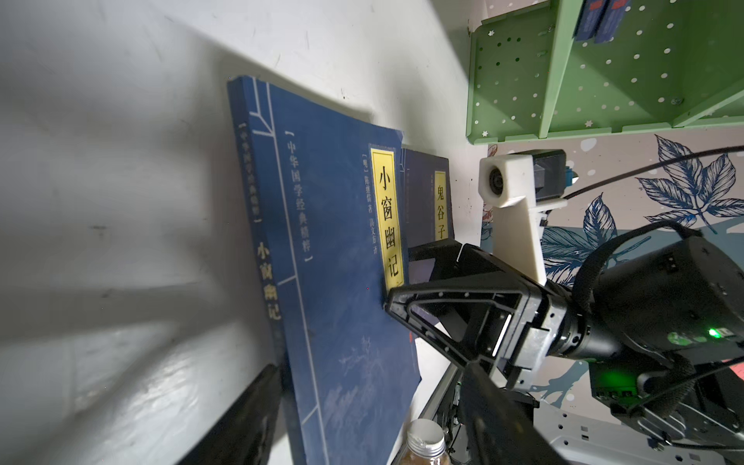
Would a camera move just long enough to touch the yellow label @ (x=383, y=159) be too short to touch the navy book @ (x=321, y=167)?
No
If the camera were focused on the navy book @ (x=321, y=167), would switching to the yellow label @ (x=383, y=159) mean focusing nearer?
No
